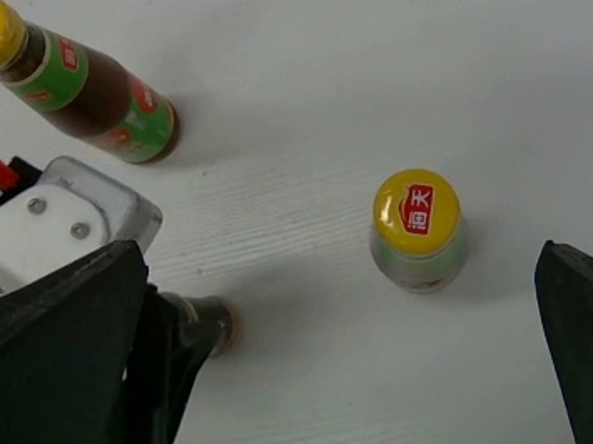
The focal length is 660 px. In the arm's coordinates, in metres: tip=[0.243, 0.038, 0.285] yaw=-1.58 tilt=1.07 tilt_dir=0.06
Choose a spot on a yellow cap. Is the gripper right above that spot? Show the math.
Yellow cap: pixel (416, 206)
Spot straight below the gripper: (398, 286)
Error right in the picture ≈ 0.017 m
Error up in the picture ≈ 0.025 m
Picture right, in the arm's axes = (cos(yaw), sin(yaw)) = (cos(-1.58), sin(-1.58)) = (-0.009, -1.000)
Picture up, in the arm's axes = (-sin(yaw), cos(yaw)) = (1.000, -0.009)
Move = error right × picture right + error up × picture up = 0.017 × (-0.009, -1.000) + 0.025 × (1.000, -0.009) = (0.025, -0.017) m
Goal = tip + move = (0.243, 0.038) + (0.025, -0.017) = (0.268, 0.021) m
Distance to move = √(0.025² + (-0.017)²) = 0.030 m
Lined up (within 0.02 m)? 0.030 ≥ 0.02, so no
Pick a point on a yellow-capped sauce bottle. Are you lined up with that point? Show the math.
Yellow-capped sauce bottle: pixel (67, 80)
Spot straight below the gripper: (398, 286)
Error right in the picture ≈ -0.159 m
Error up in the picture ≈ 0.101 m
Picture right, in the arm's axes = (cos(yaw), sin(yaw)) = (cos(-1.58), sin(-1.58)) = (-0.009, -1.000)
Picture up, in the arm's axes = (-sin(yaw), cos(yaw)) = (1.000, -0.009)
Move = error right × picture right + error up × picture up = -0.159 × (-0.009, -1.000) + 0.101 × (1.000, -0.009) = (0.102, 0.158) m
Goal = tip + move = (0.243, 0.038) + (0.102, 0.158) = (0.345, 0.196) m
Distance to move = √(0.102² + 0.158²) = 0.188 m
Lined up (within 0.02 m)? 0.188 ≥ 0.02, so no
